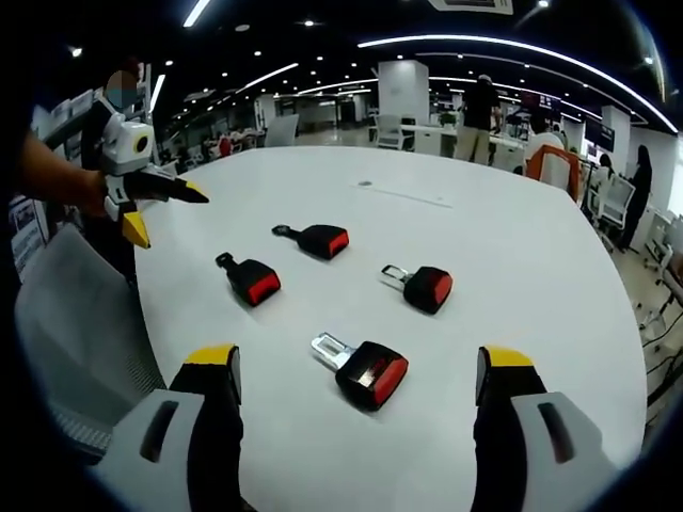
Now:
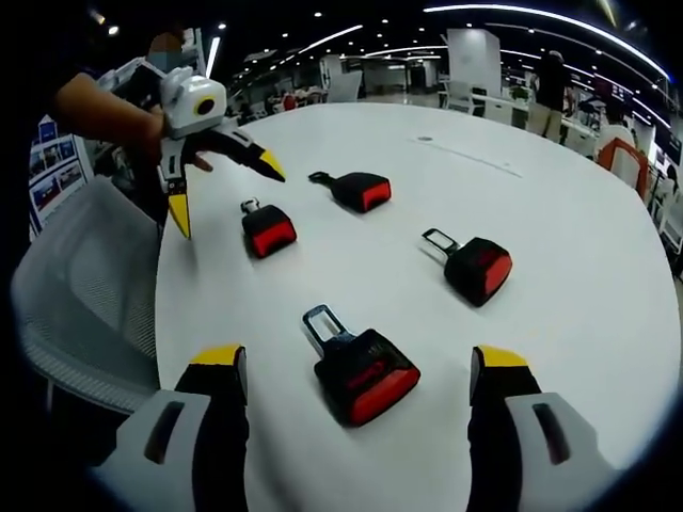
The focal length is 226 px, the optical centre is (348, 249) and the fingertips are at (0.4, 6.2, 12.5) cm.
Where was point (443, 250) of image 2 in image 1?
[399, 280]
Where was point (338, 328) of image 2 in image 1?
[342, 345]
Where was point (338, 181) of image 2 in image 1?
[303, 234]
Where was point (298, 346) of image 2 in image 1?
[314, 369]
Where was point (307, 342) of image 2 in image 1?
[320, 364]
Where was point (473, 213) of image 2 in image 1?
[416, 247]
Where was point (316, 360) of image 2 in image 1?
[333, 373]
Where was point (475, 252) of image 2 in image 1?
[423, 277]
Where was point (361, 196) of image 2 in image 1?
[327, 246]
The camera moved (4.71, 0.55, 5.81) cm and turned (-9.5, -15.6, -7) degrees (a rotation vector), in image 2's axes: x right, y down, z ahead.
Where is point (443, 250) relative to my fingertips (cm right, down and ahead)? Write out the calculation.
In image 1: (399, 280)
Lens distortion: too large to triangulate
Estimated depth ~ 20.5 cm
Right of the camera ~ 9.2 cm
Down from the camera ~ 0.0 cm
Offset = (right, down, depth) - fingertips = (9.2, 0.0, 20.5) - (0.4, 6.2, 12.5) = (8.8, -6.2, 8.0) cm
Between the fingers? no
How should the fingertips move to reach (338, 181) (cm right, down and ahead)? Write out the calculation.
In image 1: (303, 234)
Lens distortion: small
With the camera's turn undone = (303, 234) rotated by (9.5, 15.6, 7) degrees = (369, 194)
Disparity in x = 369 - 338 = 31 px
Pixels from centre = 369 - 348 = 21 px
Depth = (focal length * move right - pixels from centre * move ahead) / disparity = (226 * 4.71 - 21 * 5.81) / 31 = (1064.46 - 122.01) / 31 = 942.45 / 31 = 30.4 cm
Right of the camera ~ -1.3 cm
Down from the camera ~ -9.4 cm
Offset = (right, down, depth) - fingertips = (-1.3, -9.4, 30.4) - (0.4, 6.2, 12.5) = (-1.7, -15.6, 17.9) cm
Between the fingers? no
